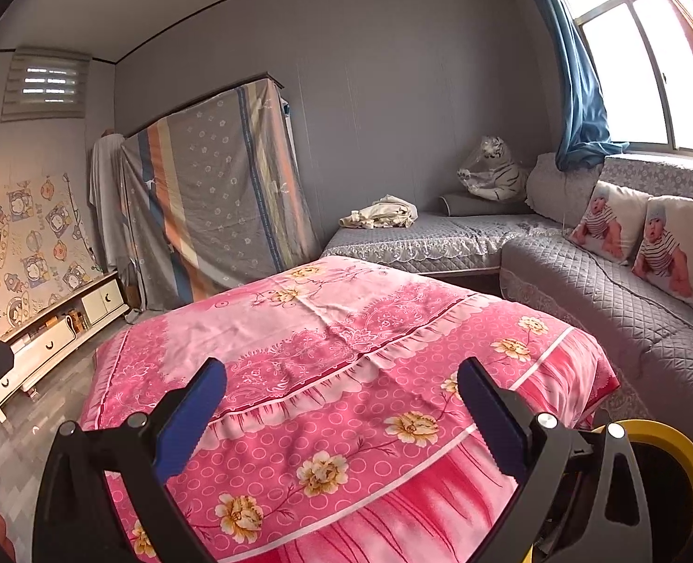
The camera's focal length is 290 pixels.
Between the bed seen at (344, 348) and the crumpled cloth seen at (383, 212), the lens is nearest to the bed.
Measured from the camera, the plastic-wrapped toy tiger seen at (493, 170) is 6.1 ft away.
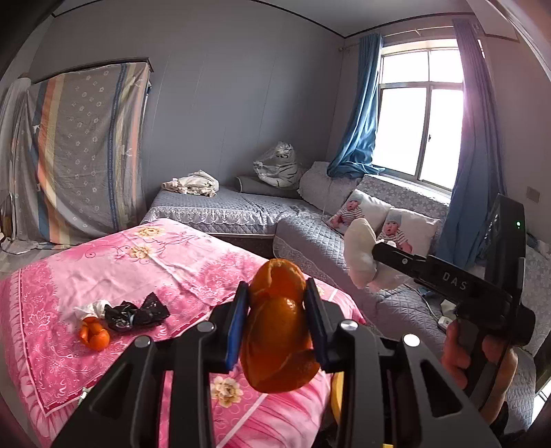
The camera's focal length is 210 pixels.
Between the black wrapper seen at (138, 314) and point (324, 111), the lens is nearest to the black wrapper seen at (138, 314).
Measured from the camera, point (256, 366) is 0.3 ft away.
